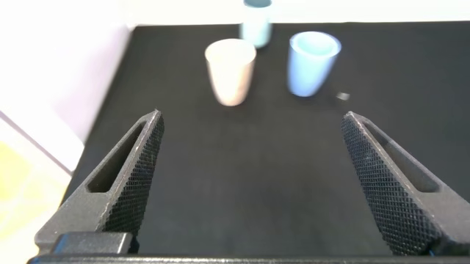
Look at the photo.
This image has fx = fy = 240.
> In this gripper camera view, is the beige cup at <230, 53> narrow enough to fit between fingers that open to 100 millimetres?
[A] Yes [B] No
[A] Yes
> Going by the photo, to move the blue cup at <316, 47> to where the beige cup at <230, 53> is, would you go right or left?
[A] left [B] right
[A] left
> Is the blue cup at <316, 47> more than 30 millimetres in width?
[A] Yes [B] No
[A] Yes
